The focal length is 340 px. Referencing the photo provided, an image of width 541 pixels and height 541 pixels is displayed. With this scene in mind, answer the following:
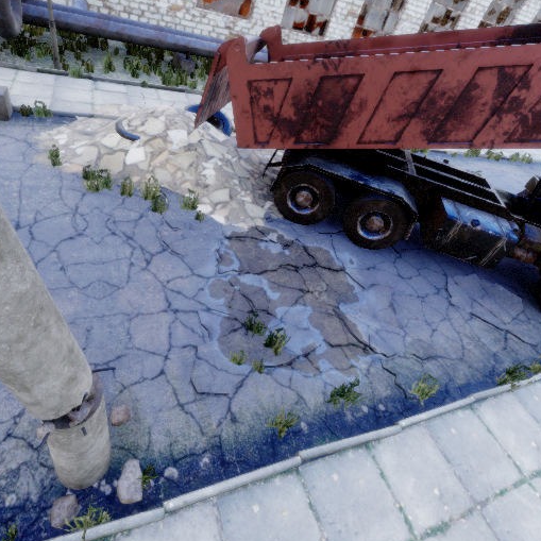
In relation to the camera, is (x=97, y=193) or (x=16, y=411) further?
(x=97, y=193)

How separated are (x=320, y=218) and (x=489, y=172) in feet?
35.9

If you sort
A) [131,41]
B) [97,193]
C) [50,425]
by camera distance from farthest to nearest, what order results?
[131,41] → [97,193] → [50,425]

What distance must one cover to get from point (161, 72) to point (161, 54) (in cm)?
222

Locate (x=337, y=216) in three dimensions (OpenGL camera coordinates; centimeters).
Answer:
(161, 134, -823)

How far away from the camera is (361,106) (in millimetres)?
5577

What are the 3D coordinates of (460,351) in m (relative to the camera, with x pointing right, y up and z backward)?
(3.30, -1.38, -6.16)

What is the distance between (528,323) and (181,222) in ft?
24.2

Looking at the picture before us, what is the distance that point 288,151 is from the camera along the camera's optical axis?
670cm

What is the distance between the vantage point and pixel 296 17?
29.3m

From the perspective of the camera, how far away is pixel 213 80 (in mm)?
5927

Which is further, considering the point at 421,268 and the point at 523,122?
the point at 421,268

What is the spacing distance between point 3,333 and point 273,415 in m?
3.44

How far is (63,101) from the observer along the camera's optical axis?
8846mm

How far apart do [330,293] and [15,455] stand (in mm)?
4828

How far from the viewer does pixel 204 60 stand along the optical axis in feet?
50.0

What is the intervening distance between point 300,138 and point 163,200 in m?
3.05

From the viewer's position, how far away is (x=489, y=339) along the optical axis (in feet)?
21.6

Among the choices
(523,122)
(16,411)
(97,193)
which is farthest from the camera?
(97,193)

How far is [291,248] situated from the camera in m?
6.88

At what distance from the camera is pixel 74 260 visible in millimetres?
5207

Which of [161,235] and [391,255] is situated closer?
[161,235]

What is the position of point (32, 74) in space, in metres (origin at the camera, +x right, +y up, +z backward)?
(-7.12, 5.86, -9.52)
